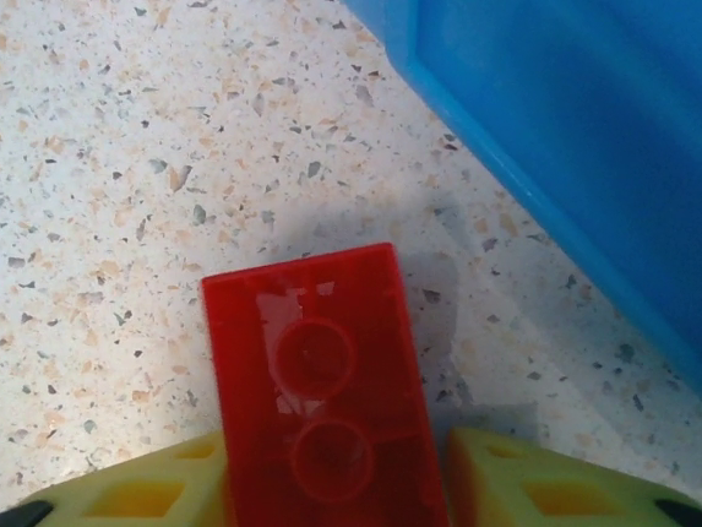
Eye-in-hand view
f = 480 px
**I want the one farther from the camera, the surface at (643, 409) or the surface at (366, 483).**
the surface at (643, 409)

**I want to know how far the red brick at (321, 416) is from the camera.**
0.073m

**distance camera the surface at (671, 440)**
0.092m

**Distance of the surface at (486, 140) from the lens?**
0.075m

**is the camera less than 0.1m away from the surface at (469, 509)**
yes

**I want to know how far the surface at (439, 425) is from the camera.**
0.095m

